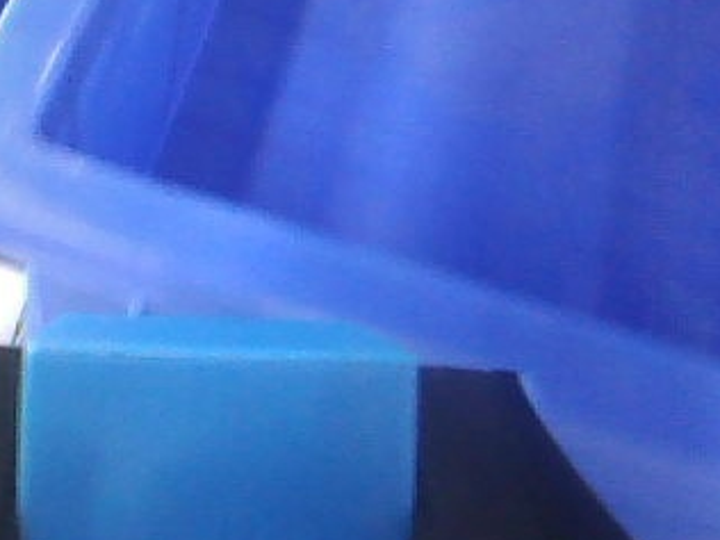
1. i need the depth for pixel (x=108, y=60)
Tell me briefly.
Approximately 258 millimetres.
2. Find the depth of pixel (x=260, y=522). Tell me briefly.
Roughly 98 millimetres from the viewpoint.
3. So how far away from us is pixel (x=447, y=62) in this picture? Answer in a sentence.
Its depth is about 471 millimetres.
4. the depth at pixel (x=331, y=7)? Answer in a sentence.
That's 469 millimetres.
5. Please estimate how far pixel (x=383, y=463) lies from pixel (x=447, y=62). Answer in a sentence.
The distance is about 388 millimetres.
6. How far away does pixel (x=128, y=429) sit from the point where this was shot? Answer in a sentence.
The camera is 94 millimetres from pixel (x=128, y=429).
